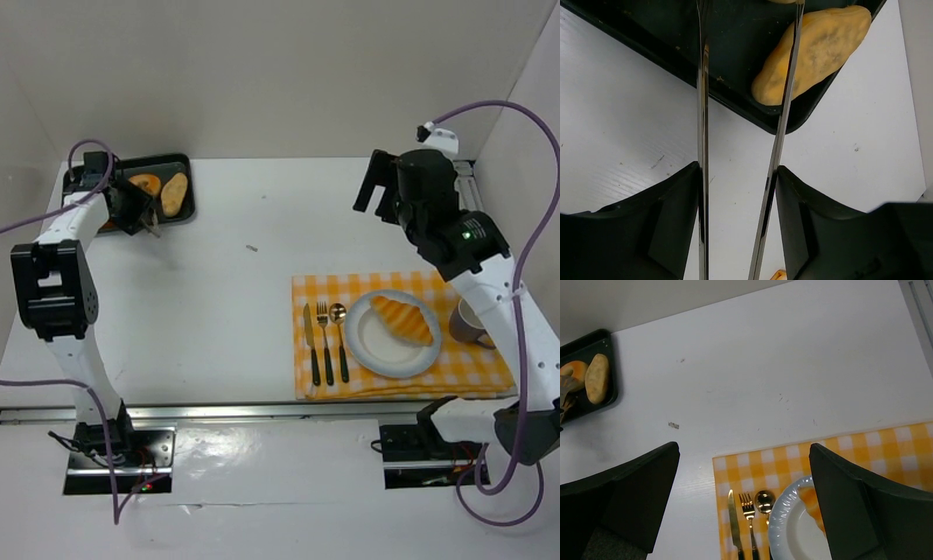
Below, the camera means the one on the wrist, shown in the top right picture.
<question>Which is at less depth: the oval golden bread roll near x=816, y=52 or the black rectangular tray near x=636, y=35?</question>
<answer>the black rectangular tray</answer>
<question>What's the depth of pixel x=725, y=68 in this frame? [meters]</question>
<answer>0.201 m</answer>
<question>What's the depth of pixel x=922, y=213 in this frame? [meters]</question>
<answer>0.033 m</answer>
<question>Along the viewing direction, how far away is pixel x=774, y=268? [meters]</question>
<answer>0.415 m</answer>
